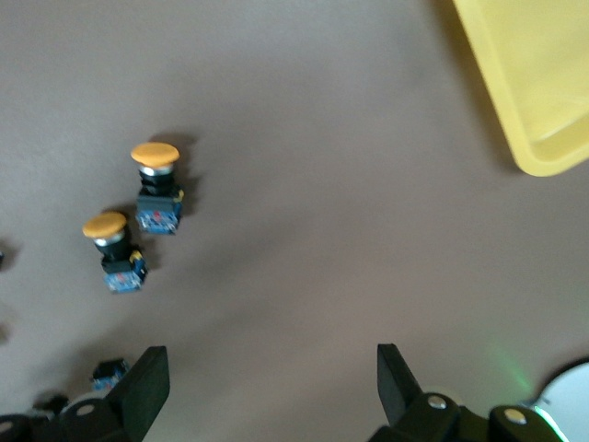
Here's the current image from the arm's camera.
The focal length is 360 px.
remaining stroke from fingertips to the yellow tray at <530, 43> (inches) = 6
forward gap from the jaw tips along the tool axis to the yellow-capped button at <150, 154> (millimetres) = 151
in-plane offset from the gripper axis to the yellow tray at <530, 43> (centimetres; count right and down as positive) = 21, -20
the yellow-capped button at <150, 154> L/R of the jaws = left
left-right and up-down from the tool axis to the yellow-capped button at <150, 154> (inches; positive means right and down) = -4, -4
